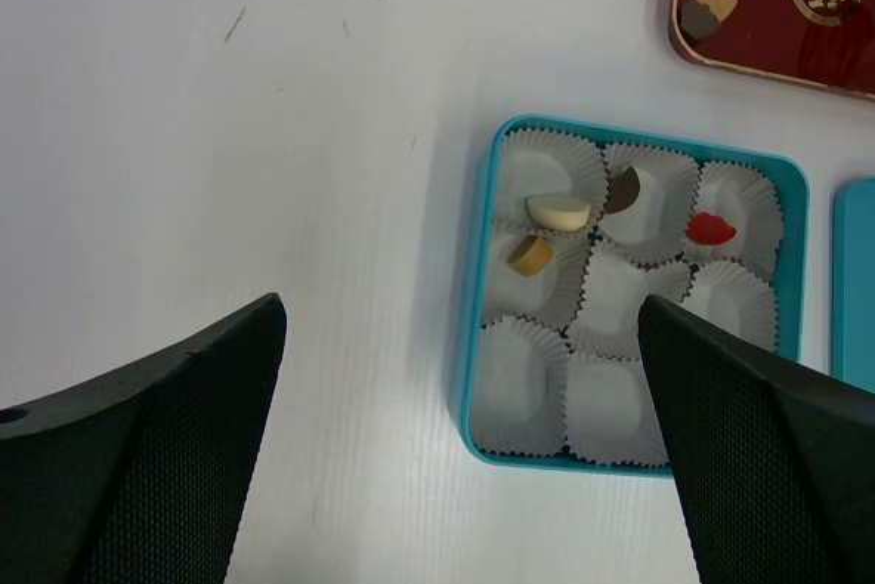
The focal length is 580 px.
Query: Starting from the middle of the photo, should the arm slide left or right to avoid the red tray @ (868, 55)?
Result: left
Query: With respect to the vacant crinkled paper cup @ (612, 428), does a leftward slide of the gripper in the camera image move it toward it or away from it?
Result: away from it
Query: If this photo were printed as a transparency, would the vacant crinkled paper cup appear on the right or left when viewed face-down?
Result: left
Query: A vertical line starts at the photo's centre and slides sideways. To reach a side edge without ever crossing the red tray @ (868, 55), which way should it slide, right or left?
Result: left
